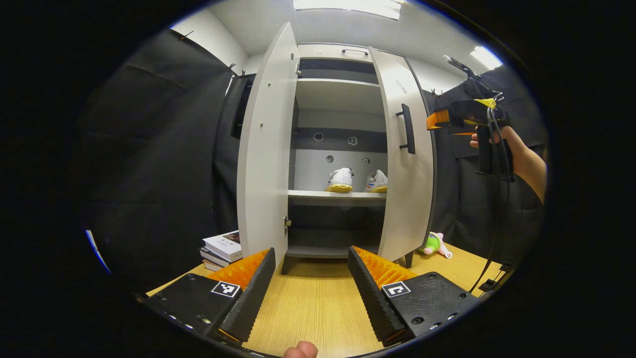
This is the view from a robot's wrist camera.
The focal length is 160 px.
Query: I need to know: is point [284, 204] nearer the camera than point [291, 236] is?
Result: yes
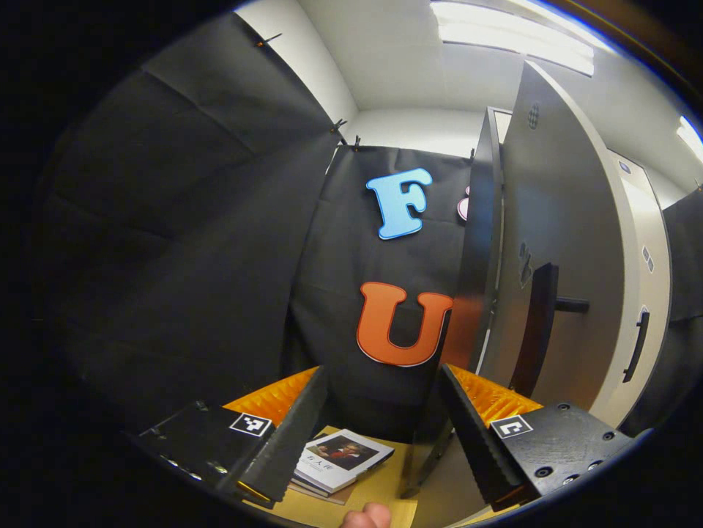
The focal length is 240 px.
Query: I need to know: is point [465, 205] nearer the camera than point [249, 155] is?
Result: no
